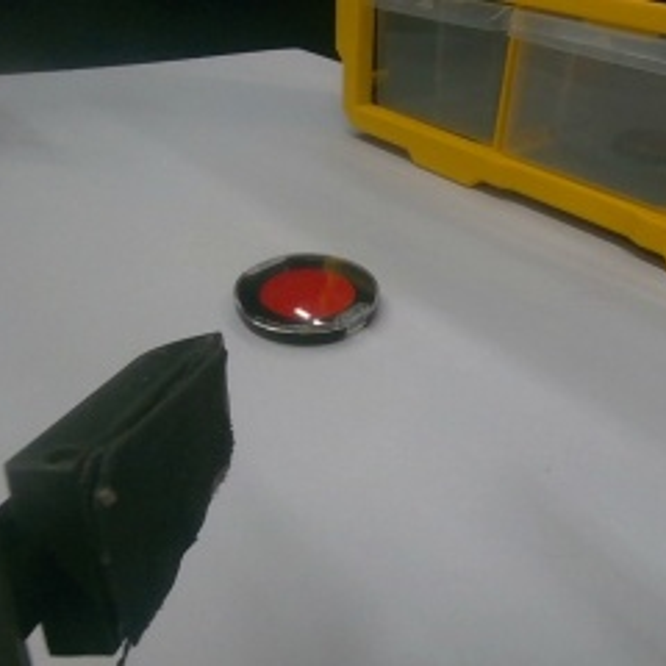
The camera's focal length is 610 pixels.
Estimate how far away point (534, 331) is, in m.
0.26
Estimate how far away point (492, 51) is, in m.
0.35
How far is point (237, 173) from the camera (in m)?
0.38
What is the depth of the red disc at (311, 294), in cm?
25.8
